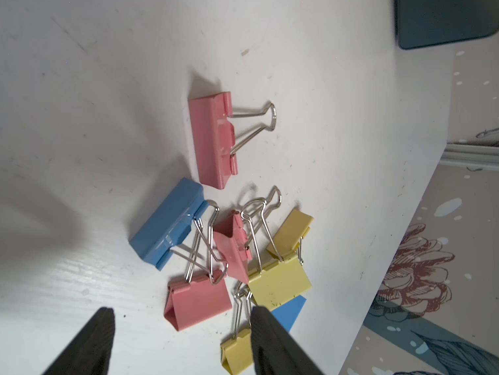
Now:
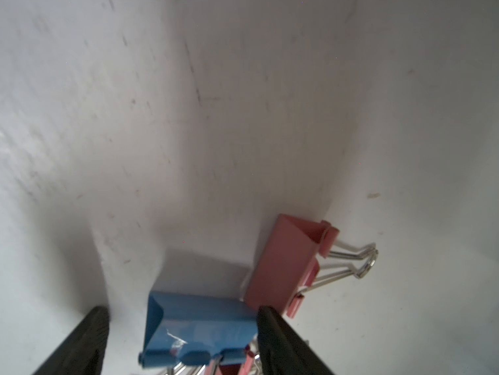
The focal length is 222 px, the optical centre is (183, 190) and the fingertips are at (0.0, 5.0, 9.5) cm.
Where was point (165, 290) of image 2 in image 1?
[152, 212]
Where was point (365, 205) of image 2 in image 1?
[244, 62]
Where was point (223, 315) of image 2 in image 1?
[185, 201]
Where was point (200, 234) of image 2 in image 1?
[148, 145]
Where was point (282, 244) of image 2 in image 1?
[200, 122]
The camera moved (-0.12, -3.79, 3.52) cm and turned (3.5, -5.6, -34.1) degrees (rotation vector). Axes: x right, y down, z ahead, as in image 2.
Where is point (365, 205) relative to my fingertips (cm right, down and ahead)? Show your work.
Match in image 1: (244, 62)
Lens distortion: small, but non-square pixels can throw off triangulation
Depth ≈ 11.0 cm
Right of the camera = (x − centre x) × depth / focal length = (365 − 183) × 11.0 / 222 = 9.0 cm
Down from the camera = (y − centre y) × depth / focal length = (205 − 190) × 11.0 / 222 = 0.7 cm
Offset = (right, down, depth) − fingertips = (9.0, 0.7, 11.0) − (0.0, 5.0, 9.5) = (9.0, -4.3, 1.5) cm
Between the fingers? no
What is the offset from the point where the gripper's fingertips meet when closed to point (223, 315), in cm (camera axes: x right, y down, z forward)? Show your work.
Match in image 1: (185, 201)
Lens distortion: small
Without the rotation = (185, 201) rotated by (-3.5, 5.6, 34.1) degrees = (195, 219)
Disparity in y = 219 − 315 = -96 px
Pixels from centre = 219 − 190 = 29 px
Depth = (focal length × move down − pixels from centre × move ahead) / disparity = (222 × (-3.79) − 29 × 3.52) / (-96) = (-841.38 − 102.08) / (-96) = -943.46 / (-96) = 9.8 cm
Right of the camera ≈ 1.8 cm
Down from the camera ≈ 5.2 cm
Offset = (right, down, depth) − fingertips = (1.8, 5.2, 9.8) − (0.0, 5.0, 9.5) = (1.8, 0.2, 0.3) cm
Between the fingers? yes
